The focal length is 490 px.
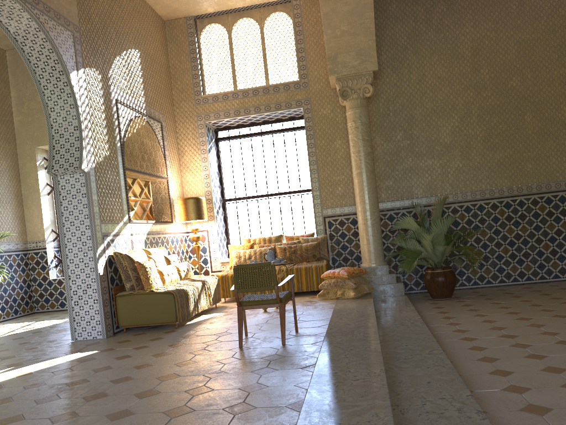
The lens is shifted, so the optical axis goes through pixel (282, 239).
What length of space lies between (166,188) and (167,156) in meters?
0.90

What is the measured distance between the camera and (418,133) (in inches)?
510

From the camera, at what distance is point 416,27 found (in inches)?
507

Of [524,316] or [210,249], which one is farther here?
[210,249]

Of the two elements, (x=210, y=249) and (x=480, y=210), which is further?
(x=210, y=249)

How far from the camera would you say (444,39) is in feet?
41.9

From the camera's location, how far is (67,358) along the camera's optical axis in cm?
770

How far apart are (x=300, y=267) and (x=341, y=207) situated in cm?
220

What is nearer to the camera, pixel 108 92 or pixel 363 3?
pixel 108 92

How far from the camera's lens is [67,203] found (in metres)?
9.14

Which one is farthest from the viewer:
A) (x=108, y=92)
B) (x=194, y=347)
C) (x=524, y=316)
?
(x=108, y=92)

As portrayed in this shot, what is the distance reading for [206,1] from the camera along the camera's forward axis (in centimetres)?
1310

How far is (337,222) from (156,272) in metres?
5.44

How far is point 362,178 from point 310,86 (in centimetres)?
311

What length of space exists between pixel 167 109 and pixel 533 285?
34.9ft

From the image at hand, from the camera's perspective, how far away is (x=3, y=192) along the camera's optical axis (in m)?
14.0

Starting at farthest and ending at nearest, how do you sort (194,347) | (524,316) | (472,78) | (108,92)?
(472,78) → (108,92) → (524,316) → (194,347)

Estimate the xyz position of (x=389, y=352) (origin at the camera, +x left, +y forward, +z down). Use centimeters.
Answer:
(-146, 673, 154)

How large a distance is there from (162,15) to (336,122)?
5.69 m

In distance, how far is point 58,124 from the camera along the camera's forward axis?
909 centimetres

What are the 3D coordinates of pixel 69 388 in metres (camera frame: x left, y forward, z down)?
(2.58, 5.92, 1.79)

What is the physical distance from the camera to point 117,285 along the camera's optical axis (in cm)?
976

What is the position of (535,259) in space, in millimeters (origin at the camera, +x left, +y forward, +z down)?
(-6483, 12574, 498)
